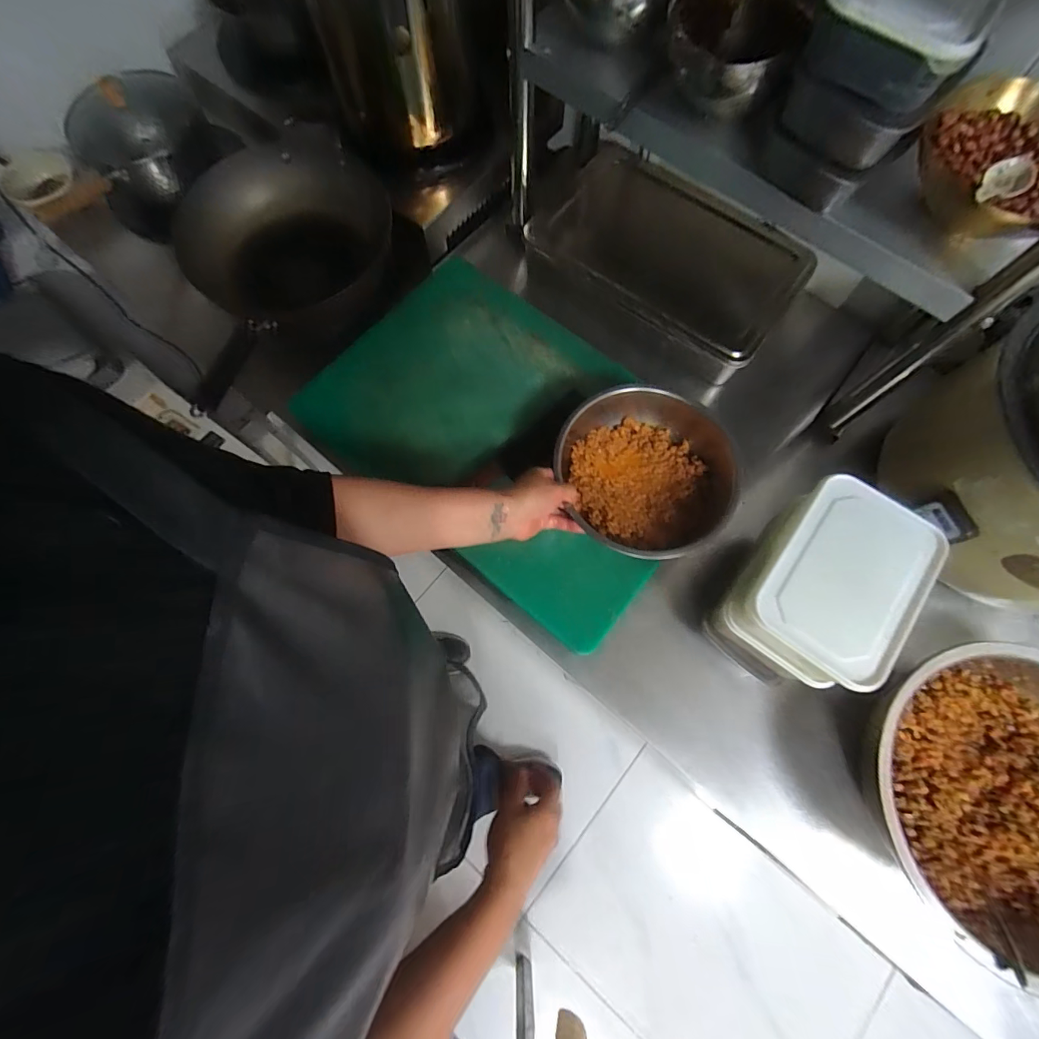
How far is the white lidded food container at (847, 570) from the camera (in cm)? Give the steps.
Edges: (889, 497), (783, 676)
Actual size ≈ 23.8 cm
Size in the image = √((889 − 783)² + (676 − 497)²) = 208 px
Focal length ≈ 460 px
Depth = focal length × actual size ÷ size in the image = 460 × 23.8 ÷ 208 = 52.6 cm
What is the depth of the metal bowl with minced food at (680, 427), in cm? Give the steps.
Edges: (552, 473), (738, 473)
Actual size ≈ 26.8 cm
Size in the image = 738 − 552 = 186 px
Depth = focal length × actual size ÷ size in the image = 460 × 26.8 ÷ 186 = 66.3 cm
